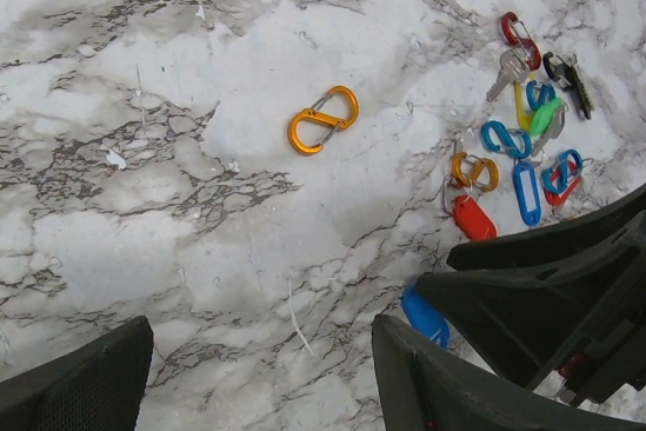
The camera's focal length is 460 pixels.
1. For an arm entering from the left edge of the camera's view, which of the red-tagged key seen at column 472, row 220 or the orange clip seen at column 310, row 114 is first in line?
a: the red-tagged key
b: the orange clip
b
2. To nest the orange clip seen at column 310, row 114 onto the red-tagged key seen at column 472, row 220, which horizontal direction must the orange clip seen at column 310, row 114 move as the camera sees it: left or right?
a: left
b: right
b
